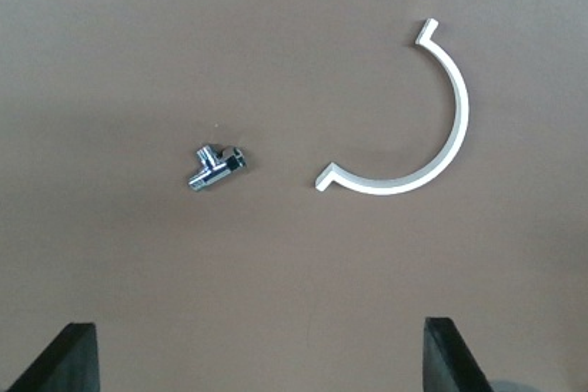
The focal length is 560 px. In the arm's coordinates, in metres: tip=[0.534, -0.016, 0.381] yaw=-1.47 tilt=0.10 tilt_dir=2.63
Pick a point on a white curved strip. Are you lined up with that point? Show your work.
White curved strip: pixel (333, 174)
Spot straight below the gripper: (310, 121)
Gap right in the picture ≈ 0.022 m
Gap up in the picture ≈ -0.049 m
Picture right, in the arm's axes = (cos(yaw), sin(yaw)) = (cos(-1.47), sin(-1.47)) = (0.101, -0.995)
Picture up, in the arm's axes = (-sin(yaw), cos(yaw)) = (0.995, 0.101)
Move = gap right × picture right + gap up × picture up = 0.022 × (0.101, -0.995) + (-0.049) × (0.995, 0.101) = (-0.047, -0.027) m
New position = tip + move = (0.534, -0.016) + (-0.047, -0.027) = (0.487, -0.043) m
Length of the move = √((-0.047)² + (-0.027)²) = 0.054 m
Lined up (within 0.02 m)? 0.054 ≥ 0.02, so no
